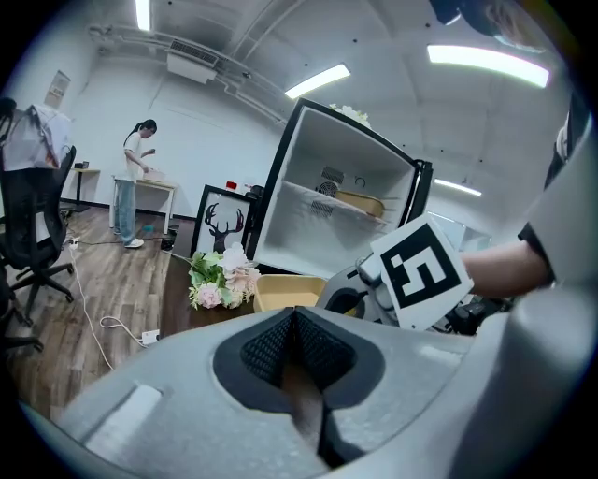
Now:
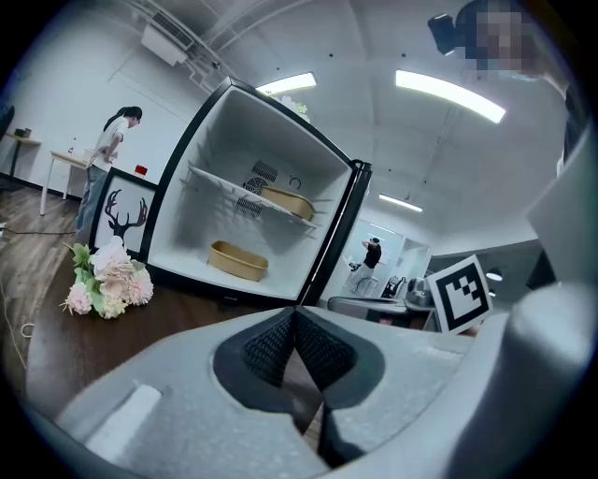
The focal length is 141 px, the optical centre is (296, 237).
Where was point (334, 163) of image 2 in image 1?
[397, 163]
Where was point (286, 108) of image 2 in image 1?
[351, 120]
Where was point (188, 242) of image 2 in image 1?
[274, 242]
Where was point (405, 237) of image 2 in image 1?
[466, 225]
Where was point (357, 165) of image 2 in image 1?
[419, 163]
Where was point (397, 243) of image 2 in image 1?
[457, 233]
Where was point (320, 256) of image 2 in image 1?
hidden
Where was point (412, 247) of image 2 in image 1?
[473, 237]
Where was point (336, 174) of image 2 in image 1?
[401, 174]
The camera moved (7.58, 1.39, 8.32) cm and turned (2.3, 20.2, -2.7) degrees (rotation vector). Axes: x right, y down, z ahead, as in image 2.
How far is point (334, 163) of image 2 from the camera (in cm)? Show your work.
In image 1: (397, 163)
Lens distortion: too large to triangulate
Depth: about 37.6 cm
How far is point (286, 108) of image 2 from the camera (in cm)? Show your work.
In image 1: (351, 120)
Lens distortion: too large to triangulate
Depth: about 26.4 cm
